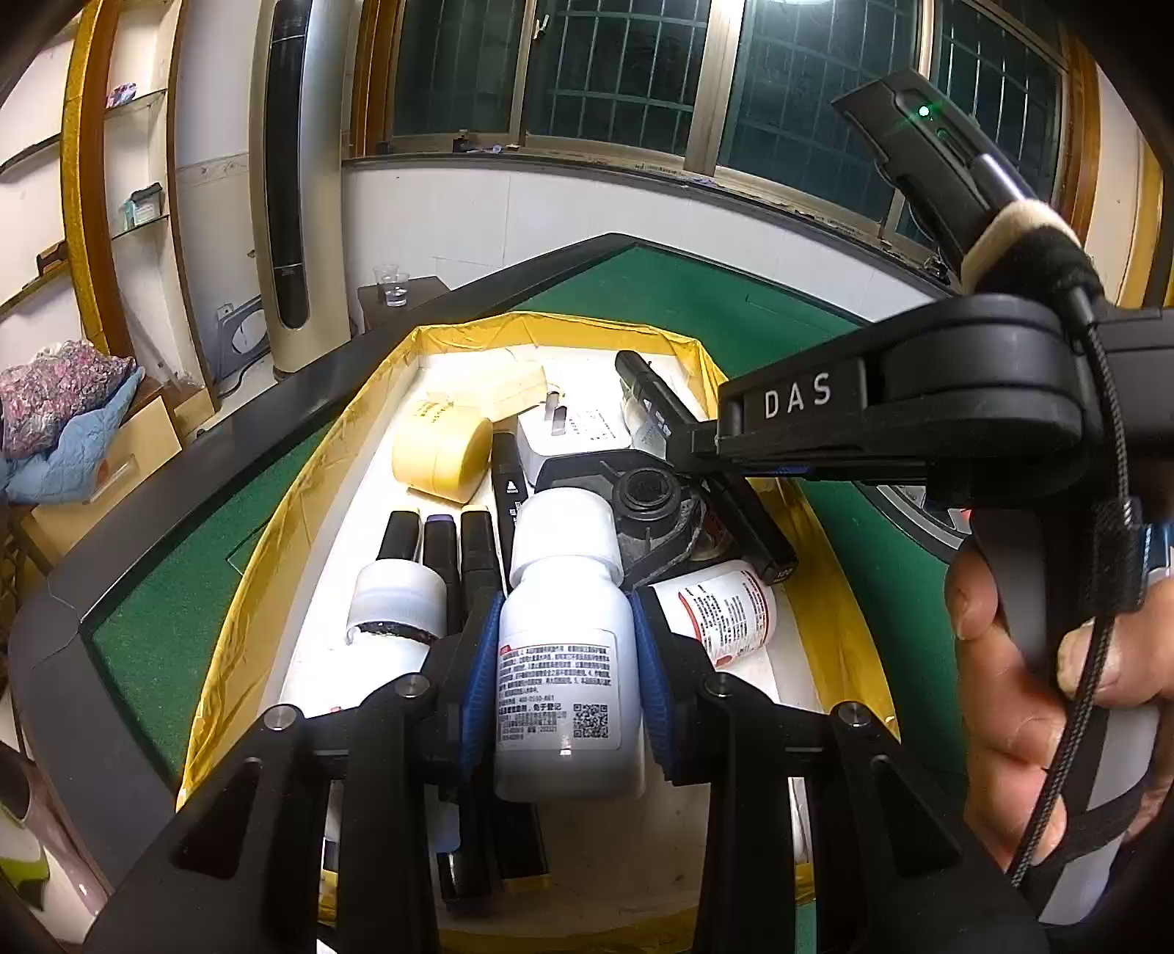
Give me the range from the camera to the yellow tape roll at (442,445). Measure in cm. 16.9cm
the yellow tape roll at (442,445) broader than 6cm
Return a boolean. false
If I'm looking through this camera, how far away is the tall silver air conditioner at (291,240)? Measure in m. 1.151m
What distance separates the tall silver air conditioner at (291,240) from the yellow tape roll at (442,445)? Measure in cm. 153.7cm
